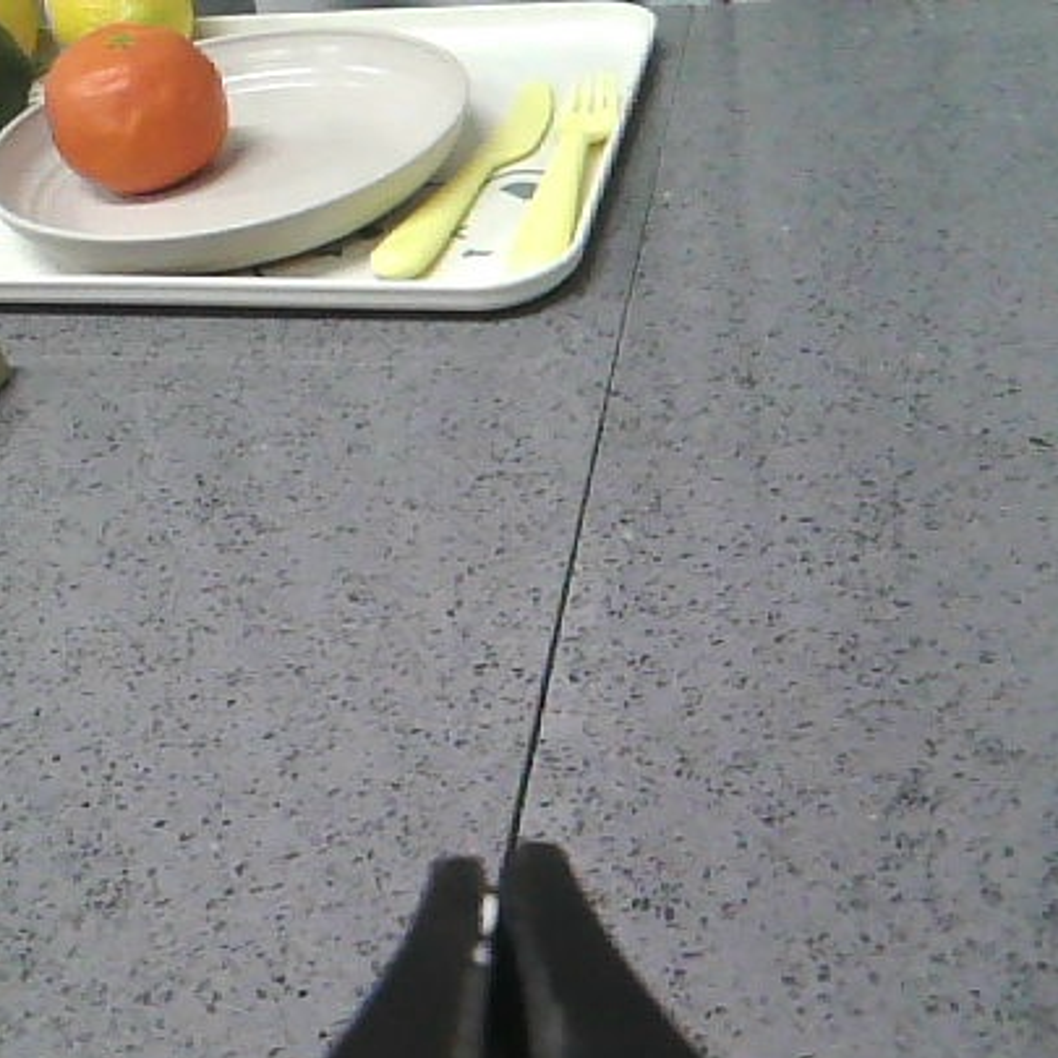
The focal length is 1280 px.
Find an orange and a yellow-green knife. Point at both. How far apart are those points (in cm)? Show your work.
Orange: at (137, 97), depth ≈ 50.4 cm
Yellow-green knife: at (408, 249), depth ≈ 47.3 cm
Difference in the image plane ≈ 12.6 cm
Depth difference = 50.4 - 47.3 = 3.1 cm
Distance = sqrt(difference in the image plane^2 + depth difference^2) = sqrt(12.6^2 + 3.1^2) = 13.0 cm
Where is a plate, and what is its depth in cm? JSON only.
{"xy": [346, 116], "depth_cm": 59.0}
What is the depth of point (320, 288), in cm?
45.2
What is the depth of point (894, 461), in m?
0.367
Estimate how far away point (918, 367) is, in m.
0.399
